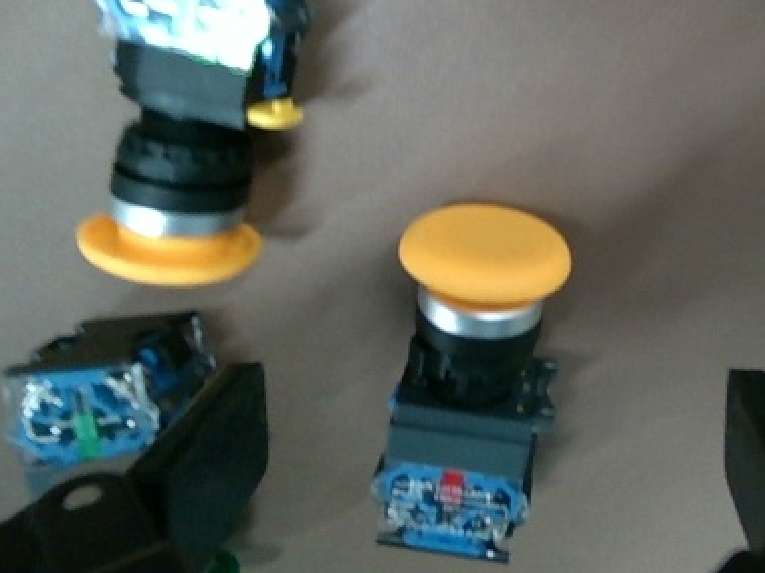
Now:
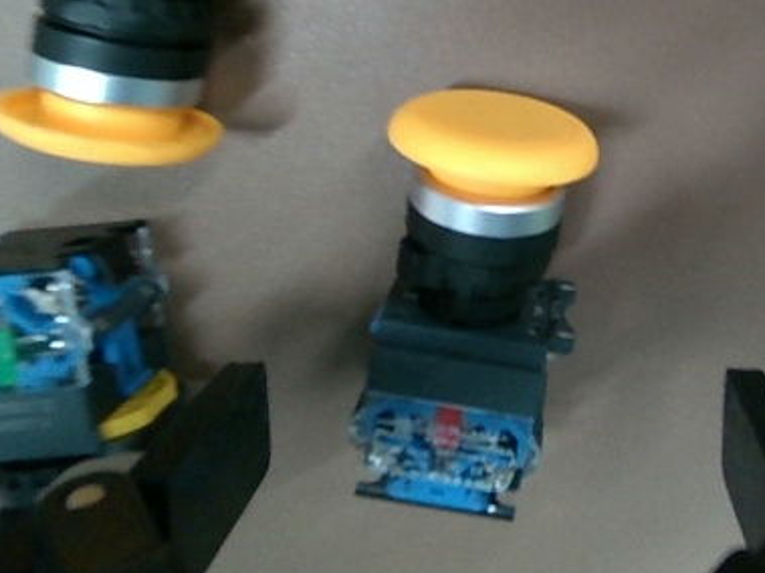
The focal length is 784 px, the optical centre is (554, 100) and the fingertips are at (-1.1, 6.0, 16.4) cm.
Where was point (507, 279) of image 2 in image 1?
[498, 369]
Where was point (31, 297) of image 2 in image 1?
[109, 385]
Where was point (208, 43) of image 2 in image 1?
[250, 172]
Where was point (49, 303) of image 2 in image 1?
[124, 390]
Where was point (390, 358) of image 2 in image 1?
[403, 434]
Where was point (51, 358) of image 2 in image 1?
[126, 435]
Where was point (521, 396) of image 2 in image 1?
[511, 463]
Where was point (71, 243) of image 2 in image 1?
[139, 336]
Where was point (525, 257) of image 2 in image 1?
[512, 352]
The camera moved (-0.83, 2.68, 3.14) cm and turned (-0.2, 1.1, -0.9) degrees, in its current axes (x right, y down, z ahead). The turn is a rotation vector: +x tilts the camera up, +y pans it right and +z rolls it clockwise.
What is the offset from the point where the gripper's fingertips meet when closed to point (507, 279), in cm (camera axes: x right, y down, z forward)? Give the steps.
Match in image 1: (498, 369)
Lens distortion: small
Corrected for the turn = (498, 369) rotated by (0.2, -1.1, 0.9) degrees = (479, 365)
Parallax in y = 365 - 279 = 86 px
Pixels from centre = 365 - 100 = 265 px
Depth = (focal length · move down - pixels from centre · move ahead) / parallax = (784 · 2.68 - 265 · 3.14) / 86 = (2101.12 - 832.1) / 86 = 1269.02 / 86 = 14.8 cm
Right of the camera = (x - centre x) · depth / focal length = (507 - 554) · 14.8 / 784 = -0.9 cm
Down from the camera = (y - centre y) · depth / focal length = (279 - 100) · 14.8 / 784 = 3.4 cm
From the fingertips = (right, down, depth) - fingertips = (-0.9, 3.4, 14.8) - (-1.1, 6.0, 16.4) = (0.2, -2.6, -1.6) cm
If I closed now, would that point be between the fingertips? no
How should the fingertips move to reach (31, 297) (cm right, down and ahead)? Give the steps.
Match in image 1: (109, 385)
Lens distortion: small
Corrected for the turn = (109, 385) rotated by (0.2, -1.1, 0.9) degrees = (85, 378)
Parallax in y = 378 - 297 = 81 px
Pixels from centre = 378 - 100 = 278 px
Depth = (focal length · move down - pixels from centre · move ahead) / parallax = (784 · 2.68 - 278 · 3.14) / 81 = (2101.12 - 872.92) / 81 = 1228.2 / 81 = 15.2 cm
Right of the camera ≈ -10.3 cm
Down from the camera ≈ 3.9 cm
From the fingertips = (right, down, depth) - fingertips = (-10.3, 3.9, 15.2) - (-1.1, 6.0, 16.4) = (-9.2, -2.1, -1.2) cm
If I closed now, would that point be between the fingertips? no
